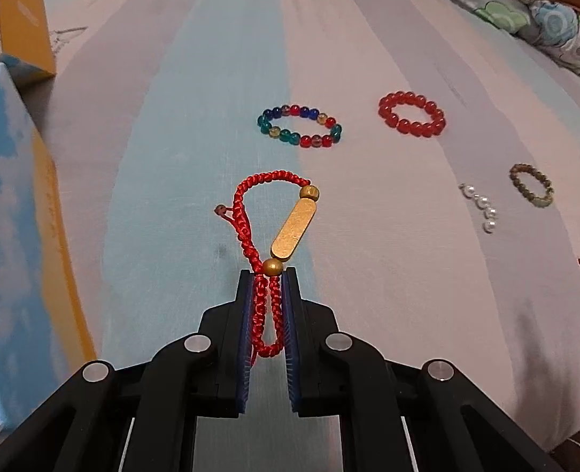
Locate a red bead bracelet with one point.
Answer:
[411,114]

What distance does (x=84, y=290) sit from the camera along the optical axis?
7.81 inches

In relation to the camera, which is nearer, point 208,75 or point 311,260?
point 311,260

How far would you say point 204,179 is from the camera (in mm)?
251

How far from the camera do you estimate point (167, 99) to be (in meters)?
0.295

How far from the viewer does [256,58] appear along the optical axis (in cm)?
35.1

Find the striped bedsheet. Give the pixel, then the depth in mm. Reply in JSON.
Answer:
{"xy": [189, 120], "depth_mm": 282}

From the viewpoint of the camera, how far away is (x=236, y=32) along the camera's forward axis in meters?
0.385

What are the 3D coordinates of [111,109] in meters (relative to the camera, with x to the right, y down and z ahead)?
(-0.182, -0.126, 0.283)

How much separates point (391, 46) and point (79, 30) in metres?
0.507

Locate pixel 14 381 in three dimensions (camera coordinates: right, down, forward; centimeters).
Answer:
(-9.7, 5.6, 7.9)

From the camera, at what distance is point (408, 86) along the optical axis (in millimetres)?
355

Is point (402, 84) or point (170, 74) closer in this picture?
point (170, 74)

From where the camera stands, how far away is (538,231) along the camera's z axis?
26.8 cm

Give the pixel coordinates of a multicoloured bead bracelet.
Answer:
(300, 126)

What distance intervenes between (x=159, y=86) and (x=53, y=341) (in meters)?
0.279

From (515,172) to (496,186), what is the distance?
0.047 m

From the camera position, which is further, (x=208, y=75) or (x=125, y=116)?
(x=208, y=75)

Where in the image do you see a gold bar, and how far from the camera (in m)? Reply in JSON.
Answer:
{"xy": [294, 235], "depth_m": 0.132}

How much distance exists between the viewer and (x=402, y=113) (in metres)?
0.324

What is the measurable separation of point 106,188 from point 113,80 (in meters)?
0.166
